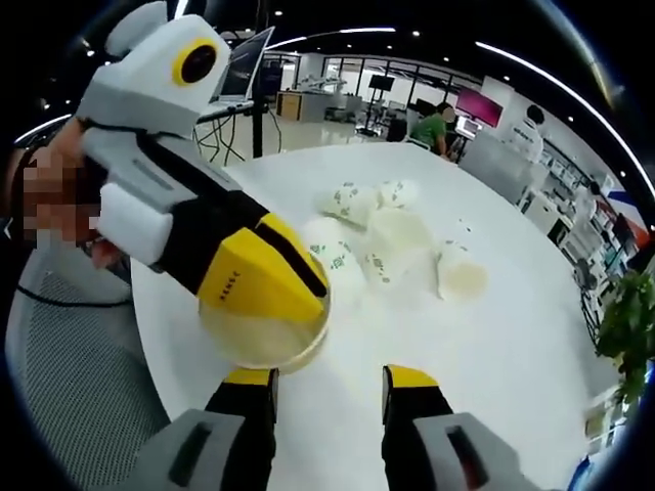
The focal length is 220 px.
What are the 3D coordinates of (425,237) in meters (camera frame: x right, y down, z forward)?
(0.111, -0.026, 0.229)

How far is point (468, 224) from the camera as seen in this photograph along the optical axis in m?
0.438

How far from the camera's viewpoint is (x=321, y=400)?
0.168 meters

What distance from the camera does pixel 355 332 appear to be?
222mm

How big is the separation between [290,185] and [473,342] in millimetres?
428

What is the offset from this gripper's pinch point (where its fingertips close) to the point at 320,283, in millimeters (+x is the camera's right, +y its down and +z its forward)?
(-16, -43, -18)

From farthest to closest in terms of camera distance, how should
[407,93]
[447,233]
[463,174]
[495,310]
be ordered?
[407,93]
[463,174]
[447,233]
[495,310]

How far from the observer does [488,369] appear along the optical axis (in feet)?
0.644

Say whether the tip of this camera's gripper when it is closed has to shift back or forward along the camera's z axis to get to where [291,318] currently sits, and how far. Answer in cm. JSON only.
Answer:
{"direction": "back", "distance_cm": 3.6}

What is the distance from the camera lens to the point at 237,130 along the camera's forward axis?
10.051 ft

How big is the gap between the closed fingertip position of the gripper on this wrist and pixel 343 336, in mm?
94

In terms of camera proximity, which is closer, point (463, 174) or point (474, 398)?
point (474, 398)

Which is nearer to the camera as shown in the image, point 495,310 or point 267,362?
point 267,362

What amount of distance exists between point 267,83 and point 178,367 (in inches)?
240.93

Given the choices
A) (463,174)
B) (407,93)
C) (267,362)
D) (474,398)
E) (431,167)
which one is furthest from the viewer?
(407,93)

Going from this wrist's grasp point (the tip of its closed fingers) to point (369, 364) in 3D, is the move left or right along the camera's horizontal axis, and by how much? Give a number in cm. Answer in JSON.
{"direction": "right", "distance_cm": 3.0}

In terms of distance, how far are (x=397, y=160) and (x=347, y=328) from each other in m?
0.665

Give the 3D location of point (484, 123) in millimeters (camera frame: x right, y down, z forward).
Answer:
(1705, -1508, 1515)

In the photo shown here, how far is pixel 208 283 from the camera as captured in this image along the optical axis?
2.81 inches

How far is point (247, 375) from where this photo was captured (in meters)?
0.091

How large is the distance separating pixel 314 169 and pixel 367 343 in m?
0.426

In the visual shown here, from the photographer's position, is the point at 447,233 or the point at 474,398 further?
the point at 447,233

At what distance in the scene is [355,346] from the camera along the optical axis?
211mm

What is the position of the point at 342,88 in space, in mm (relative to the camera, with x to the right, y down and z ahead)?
(294, -3853, 3650)

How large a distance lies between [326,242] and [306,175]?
1.002ft

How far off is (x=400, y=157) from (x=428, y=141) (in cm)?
141.0

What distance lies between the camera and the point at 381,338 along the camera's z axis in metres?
0.221
